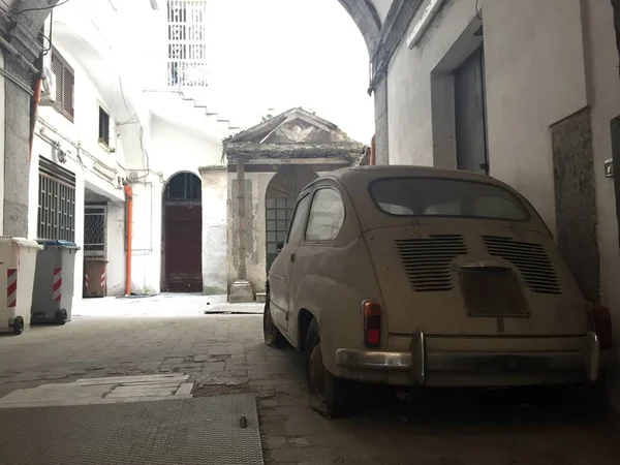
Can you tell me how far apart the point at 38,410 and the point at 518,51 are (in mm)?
4806

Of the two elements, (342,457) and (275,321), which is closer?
(342,457)

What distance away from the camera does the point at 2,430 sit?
279cm

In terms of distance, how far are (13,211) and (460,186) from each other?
7130mm

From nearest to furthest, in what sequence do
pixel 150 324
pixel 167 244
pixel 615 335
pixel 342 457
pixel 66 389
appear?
pixel 342 457, pixel 615 335, pixel 66 389, pixel 150 324, pixel 167 244

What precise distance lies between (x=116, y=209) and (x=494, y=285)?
14528 millimetres

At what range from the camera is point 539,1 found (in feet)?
12.5

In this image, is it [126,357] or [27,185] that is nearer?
[126,357]

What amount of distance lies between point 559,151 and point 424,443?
242cm

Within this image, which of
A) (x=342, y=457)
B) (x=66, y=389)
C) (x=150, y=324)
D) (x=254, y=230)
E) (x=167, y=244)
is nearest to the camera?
(x=342, y=457)

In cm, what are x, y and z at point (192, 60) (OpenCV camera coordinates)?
(-427, -626, 1673)

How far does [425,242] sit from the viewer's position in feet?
9.45

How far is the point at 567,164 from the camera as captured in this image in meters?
3.46

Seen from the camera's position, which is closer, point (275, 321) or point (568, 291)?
point (568, 291)

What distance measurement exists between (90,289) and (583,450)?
1465 cm

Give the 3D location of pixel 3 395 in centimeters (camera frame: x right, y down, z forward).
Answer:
(-238, 126, 357)

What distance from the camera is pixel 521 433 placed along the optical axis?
8.93 ft

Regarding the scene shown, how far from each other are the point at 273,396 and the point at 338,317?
115cm

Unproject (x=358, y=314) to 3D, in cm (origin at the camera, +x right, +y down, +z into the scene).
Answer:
(27, 46, 258)

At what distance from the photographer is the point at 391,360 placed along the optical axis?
2479mm

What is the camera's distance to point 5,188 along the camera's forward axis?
7.25 metres

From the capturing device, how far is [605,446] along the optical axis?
255 centimetres

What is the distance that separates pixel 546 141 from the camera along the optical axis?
3775mm
